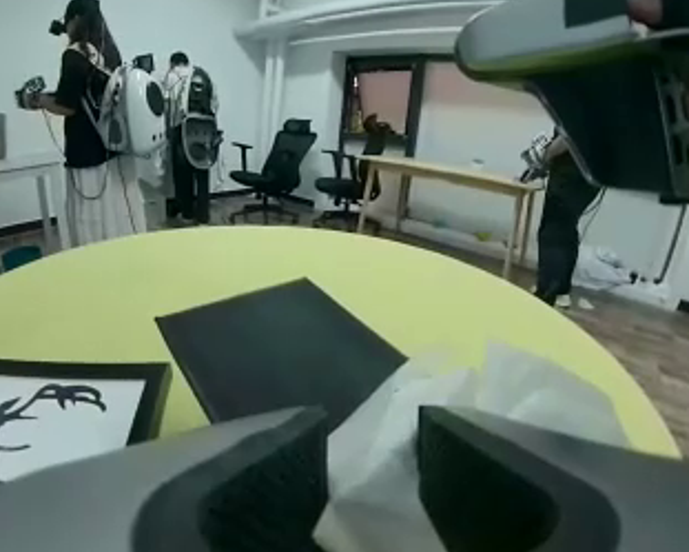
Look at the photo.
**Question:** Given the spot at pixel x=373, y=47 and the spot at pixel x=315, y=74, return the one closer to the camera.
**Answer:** spot at pixel x=373, y=47

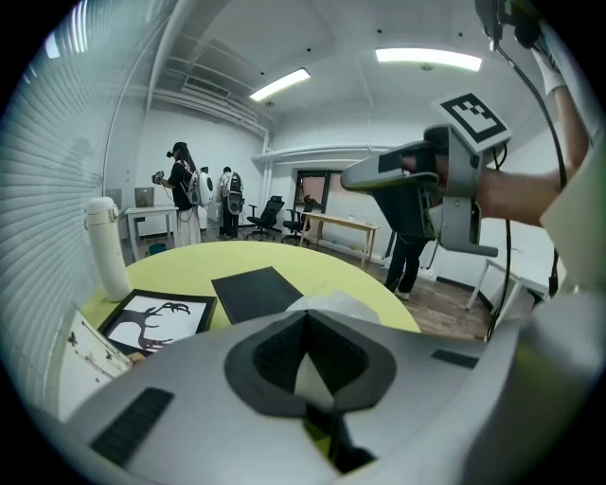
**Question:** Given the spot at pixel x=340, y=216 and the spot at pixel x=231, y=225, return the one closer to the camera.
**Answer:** spot at pixel x=231, y=225

